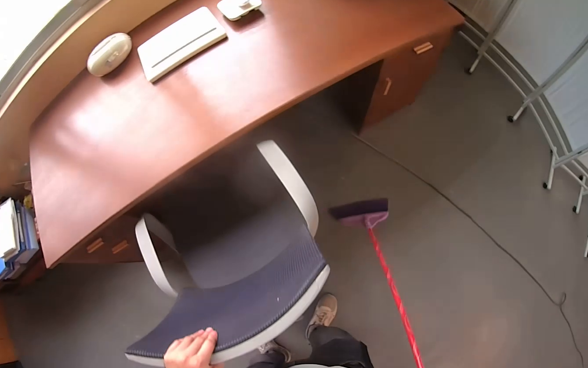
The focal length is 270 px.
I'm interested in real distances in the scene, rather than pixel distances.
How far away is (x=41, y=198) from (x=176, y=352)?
3.216 feet

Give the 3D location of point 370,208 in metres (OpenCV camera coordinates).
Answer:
(0.424, 0.133, 1.439)

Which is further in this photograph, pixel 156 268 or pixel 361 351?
pixel 156 268

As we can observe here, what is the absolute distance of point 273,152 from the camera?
788 mm

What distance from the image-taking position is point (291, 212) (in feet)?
2.485

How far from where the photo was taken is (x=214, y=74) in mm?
810

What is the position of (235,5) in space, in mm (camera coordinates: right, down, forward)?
(-196, -652, 807)

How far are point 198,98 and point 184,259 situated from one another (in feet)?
1.911

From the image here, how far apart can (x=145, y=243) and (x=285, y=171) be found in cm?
50.1

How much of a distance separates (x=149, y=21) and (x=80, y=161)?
661 mm

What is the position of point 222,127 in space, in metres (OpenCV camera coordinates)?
(-0.211, -0.169, 0.773)

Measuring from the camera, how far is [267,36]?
835mm

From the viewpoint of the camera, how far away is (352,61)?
0.767 m

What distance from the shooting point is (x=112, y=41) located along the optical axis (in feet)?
2.519

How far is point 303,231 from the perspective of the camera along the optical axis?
0.743 meters

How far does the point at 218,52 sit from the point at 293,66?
27.2 cm

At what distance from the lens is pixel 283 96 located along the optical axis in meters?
0.777

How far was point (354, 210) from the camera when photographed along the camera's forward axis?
57.08 inches

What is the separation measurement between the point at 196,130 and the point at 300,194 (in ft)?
1.222
